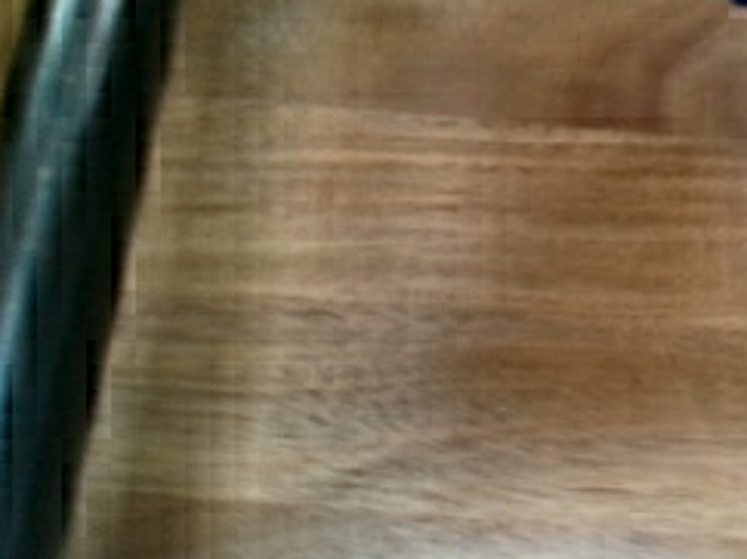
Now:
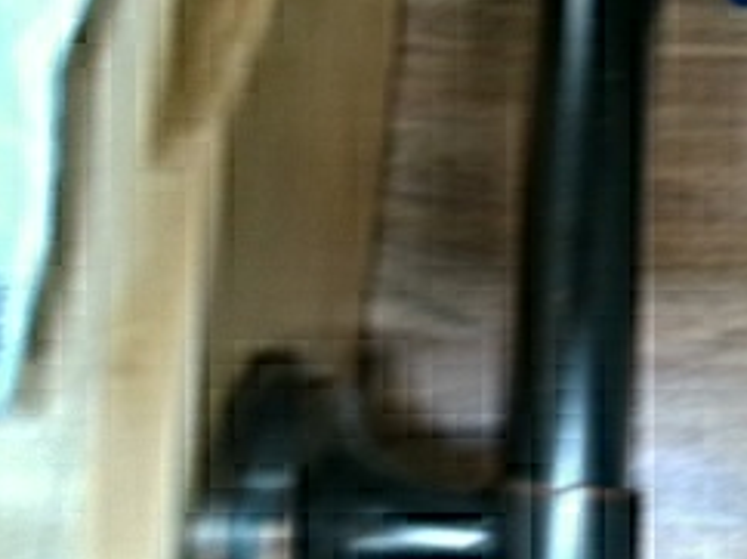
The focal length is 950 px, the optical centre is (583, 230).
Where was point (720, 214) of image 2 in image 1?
[352, 335]
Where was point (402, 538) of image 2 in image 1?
out of view
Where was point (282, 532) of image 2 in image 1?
out of view
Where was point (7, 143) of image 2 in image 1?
out of view
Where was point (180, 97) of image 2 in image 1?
out of view
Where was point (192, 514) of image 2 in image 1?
out of view
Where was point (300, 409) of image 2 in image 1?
out of view
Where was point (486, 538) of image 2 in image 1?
out of view
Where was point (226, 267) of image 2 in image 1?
out of view
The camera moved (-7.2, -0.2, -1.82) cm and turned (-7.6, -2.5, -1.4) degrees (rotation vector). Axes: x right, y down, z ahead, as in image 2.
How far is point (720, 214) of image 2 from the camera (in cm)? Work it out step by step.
In image 1: (352, 335)
Lens distortion: small
Corrected for the turn = (352, 335) rotated by (7.6, 2.5, 1.4) degrees = (396, 203)
Parallax in x = 396 − 720 = -324 px
Pixels from centre = 396 − 583 = -187 px
Depth = (focal length × move right − pixels from centre × move ahead) ÷ parallax = (950 × (-7.2) − (-187) × (-1.82)) ÷ (-324) = (-6840 − 340.34) ÷ (-324) = -7180.34 ÷ (-324) = 22.2 cm
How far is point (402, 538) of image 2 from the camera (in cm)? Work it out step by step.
In image 1: out of view, so can't triangulate
Depth by eye ≈ 13.9 cm
